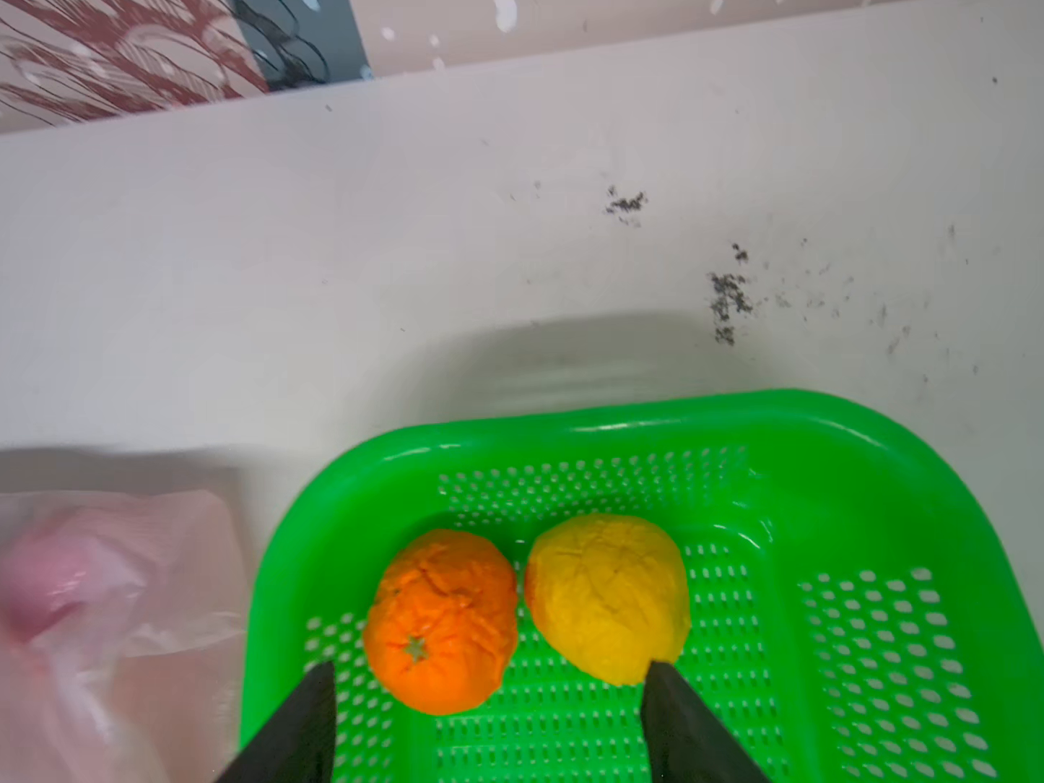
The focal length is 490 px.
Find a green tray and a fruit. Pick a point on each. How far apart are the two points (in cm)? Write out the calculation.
Green tray: at (863, 656), depth ≈ 20.6 cm
Fruit: at (440, 636), depth ≈ 19.3 cm
Gap in the image plane ≈ 17.9 cm
Depth gap = 20.6 − 19.3 = 1.3 cm
Total distance = √(gap in the image plane² + depth gap²) = √(17.9² + 1.3²) = 17.9 cm
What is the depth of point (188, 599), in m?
0.208
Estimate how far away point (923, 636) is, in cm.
18.1
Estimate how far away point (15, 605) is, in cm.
22.0
